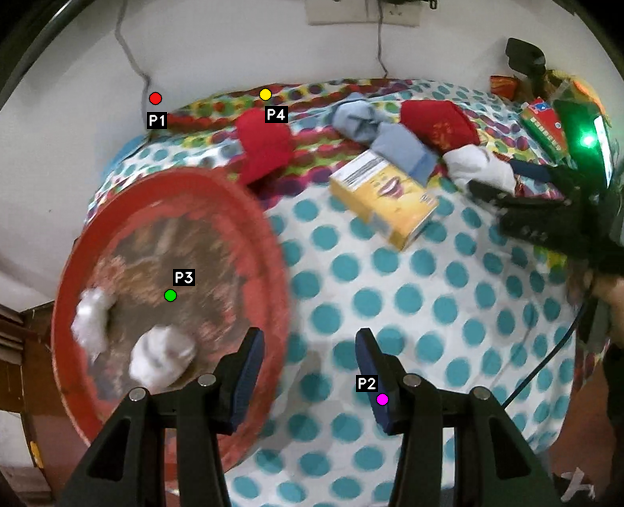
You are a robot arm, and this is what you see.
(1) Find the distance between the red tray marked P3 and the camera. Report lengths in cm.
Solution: 20.5
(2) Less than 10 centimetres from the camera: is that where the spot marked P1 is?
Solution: no
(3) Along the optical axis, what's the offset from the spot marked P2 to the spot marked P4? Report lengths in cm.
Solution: 24.8
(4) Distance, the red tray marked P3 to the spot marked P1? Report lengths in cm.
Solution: 32.5
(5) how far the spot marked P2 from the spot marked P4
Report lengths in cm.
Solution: 40.0
